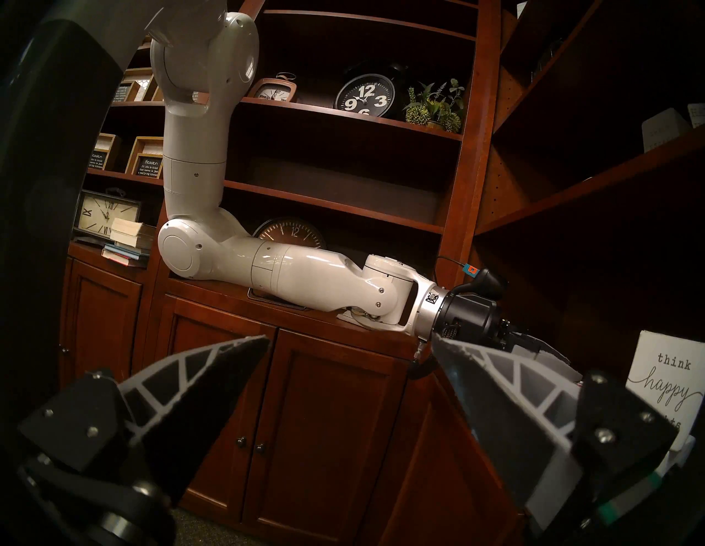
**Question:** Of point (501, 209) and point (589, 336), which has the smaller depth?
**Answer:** Point (589, 336)

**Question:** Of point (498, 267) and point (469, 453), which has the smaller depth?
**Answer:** Point (469, 453)

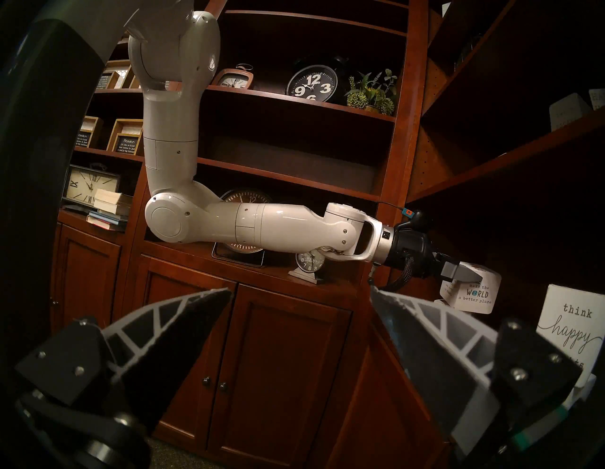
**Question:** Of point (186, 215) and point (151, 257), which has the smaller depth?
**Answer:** Point (186, 215)

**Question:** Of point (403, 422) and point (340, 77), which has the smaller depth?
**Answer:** Point (403, 422)

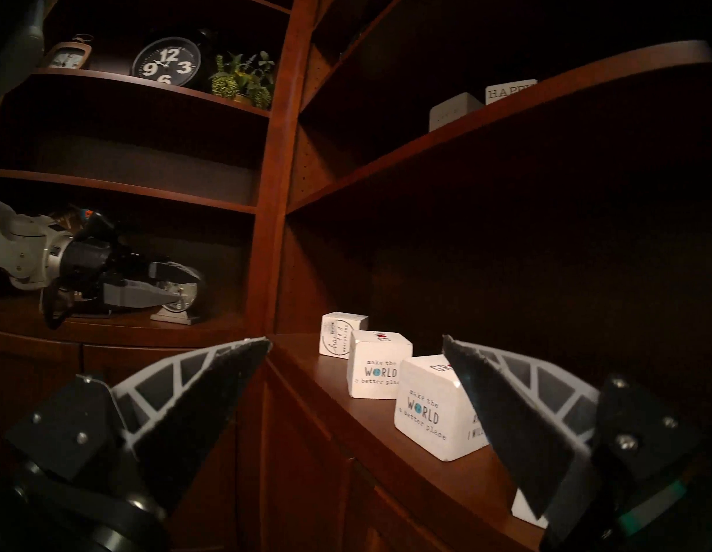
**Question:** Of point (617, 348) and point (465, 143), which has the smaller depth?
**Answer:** Point (465, 143)

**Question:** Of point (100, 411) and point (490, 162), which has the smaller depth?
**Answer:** Point (100, 411)

